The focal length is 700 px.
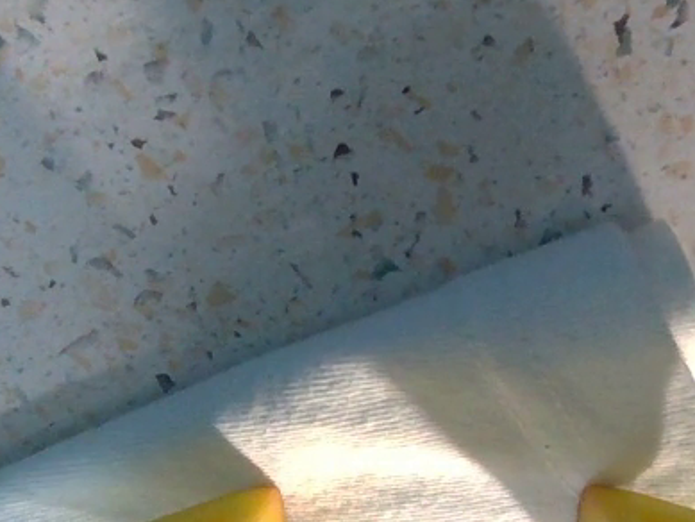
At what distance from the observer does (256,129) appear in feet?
0.282

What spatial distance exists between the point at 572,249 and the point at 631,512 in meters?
0.032

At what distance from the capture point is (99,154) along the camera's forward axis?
8.9 centimetres

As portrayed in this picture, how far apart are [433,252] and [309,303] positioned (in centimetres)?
1.7

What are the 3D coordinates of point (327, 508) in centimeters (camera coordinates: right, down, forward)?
(-0.2, 3.3, 9.3)

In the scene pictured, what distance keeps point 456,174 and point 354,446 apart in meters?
0.036

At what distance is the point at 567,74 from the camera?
8.0 centimetres

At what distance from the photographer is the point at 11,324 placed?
96 mm

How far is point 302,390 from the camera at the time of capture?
0.087 m

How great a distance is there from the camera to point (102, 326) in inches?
3.71

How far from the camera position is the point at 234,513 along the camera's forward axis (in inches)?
3.30

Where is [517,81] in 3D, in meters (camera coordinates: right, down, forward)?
(0.020, -0.021, 0.081)

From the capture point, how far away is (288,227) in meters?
0.088

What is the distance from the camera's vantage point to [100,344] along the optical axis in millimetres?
95

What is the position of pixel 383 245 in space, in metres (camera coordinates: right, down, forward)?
(0.005, -0.002, 0.087)

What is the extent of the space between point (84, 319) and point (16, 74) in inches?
1.22

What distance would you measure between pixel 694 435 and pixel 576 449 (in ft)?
0.049
